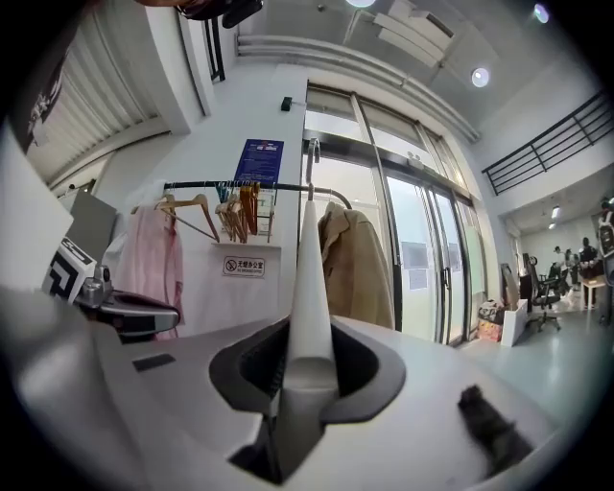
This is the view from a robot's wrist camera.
Tell me the distance from the viewpoint to the point at <402, 170>.
It's about 1.60 meters away.
How far from the camera would you say the point at <438, 282> is?
I'd estimate 1.36 meters.
What's the distance to the point at <411, 170> from the camera position?
Roughly 1.61 meters from the viewpoint.
Is the point at <207, 144> in front of the point at <414, 228>, as seen from the camera? (yes/no)
Yes.
Calculate the distance from the point at <207, 144> to the point at <411, 170>.
Around 2.36 meters, point to point.
Taking depth into account, what's the distance between the point at <414, 228> and the point at <438, 282>?
My estimate is 0.72 meters.
